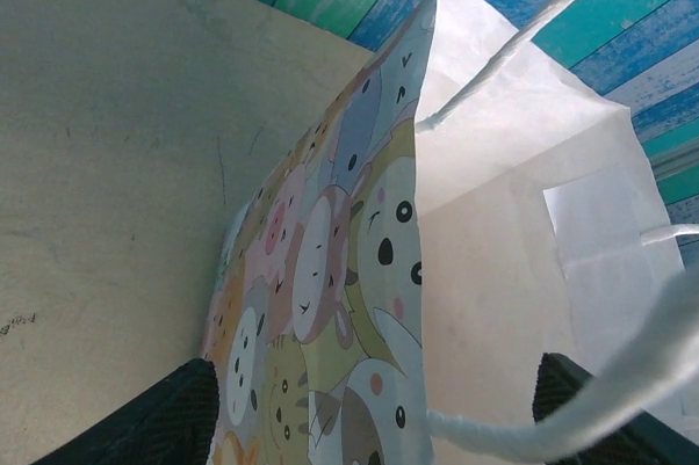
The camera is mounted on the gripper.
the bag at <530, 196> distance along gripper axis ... 159 mm
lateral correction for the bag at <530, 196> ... Right
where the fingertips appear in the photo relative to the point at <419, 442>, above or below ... Above
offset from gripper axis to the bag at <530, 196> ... Right 84 mm, down 27 mm
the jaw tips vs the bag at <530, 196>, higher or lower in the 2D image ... Lower
